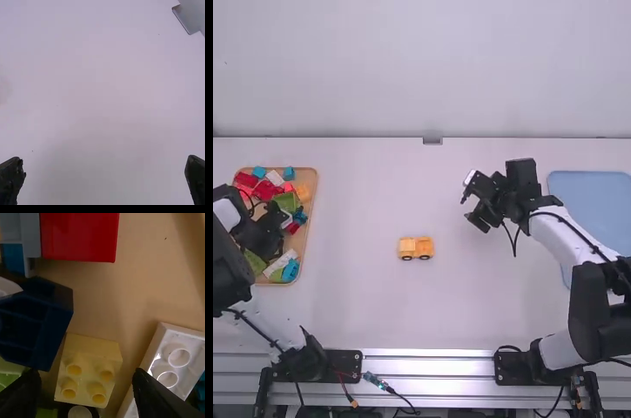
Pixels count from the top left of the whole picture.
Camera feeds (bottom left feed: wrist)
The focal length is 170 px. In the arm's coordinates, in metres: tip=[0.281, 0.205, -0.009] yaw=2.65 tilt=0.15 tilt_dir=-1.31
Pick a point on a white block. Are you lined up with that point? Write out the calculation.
White block: at (171, 362)
Where the gripper would land: (86, 377)
Error right in the image: about 0.050 m
Error up in the image: about 0.005 m
Image right, in the arm's axes = (cos(yaw), sin(yaw)) = (cos(2.65), sin(2.65)) = (-0.882, 0.472)
Image up, in the arm's axes = (-sin(yaw), cos(yaw)) = (-0.472, -0.882)
Move = error right * image right + error up * image up = 0.050 * (-0.882, 0.472) + 0.005 * (-0.472, -0.882) = (-0.046, 0.019) m
New position = tip + move = (0.281, 0.205) + (-0.046, 0.019) = (0.235, 0.224) m
Length of the move = sqrt((-0.046)^2 + 0.019^2) = 0.050 m
Lined up (within 0.02 m)? 0.050 >= 0.02, so no
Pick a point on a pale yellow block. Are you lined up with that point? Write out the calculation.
Pale yellow block: at (88, 371)
Where the gripper would land: (86, 377)
Error right in the image: about 0.002 m
Error up in the image: about 0.005 m
Image right, in the arm's axes = (cos(yaw), sin(yaw)) = (cos(2.65), sin(2.65)) = (-0.882, 0.472)
Image up, in the arm's axes = (-sin(yaw), cos(yaw)) = (-0.472, -0.882)
Move = error right * image right + error up * image up = 0.002 * (-0.882, 0.472) + 0.005 * (-0.472, -0.882) = (-0.004, -0.003) m
New position = tip + move = (0.281, 0.205) + (-0.004, -0.003) = (0.277, 0.202) m
Length of the move = sqrt((-0.004)^2 + (-0.003)^2) = 0.005 m
Lined up (within 0.02 m)? 0.005 < 0.02, so yes
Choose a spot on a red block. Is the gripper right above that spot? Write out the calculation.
Red block: at (79, 235)
Where the gripper would land: (86, 377)
Error right in the image: about -0.001 m
Error up in the image: about 0.072 m
Image right, in the arm's axes = (cos(yaw), sin(yaw)) = (cos(2.65), sin(2.65)) = (-0.882, 0.472)
Image up, in the arm's axes = (-sin(yaw), cos(yaw)) = (-0.472, -0.882)
Move = error right * image right + error up * image up = -0.001 * (-0.882, 0.472) + 0.072 * (-0.472, -0.882) = (-0.033, -0.064) m
New position = tip + move = (0.281, 0.205) + (-0.033, -0.064) = (0.248, 0.141) m
Length of the move = sqrt((-0.033)^2 + (-0.064)^2) = 0.072 m
Lined up (within 0.02 m)? 0.072 >= 0.02, so no
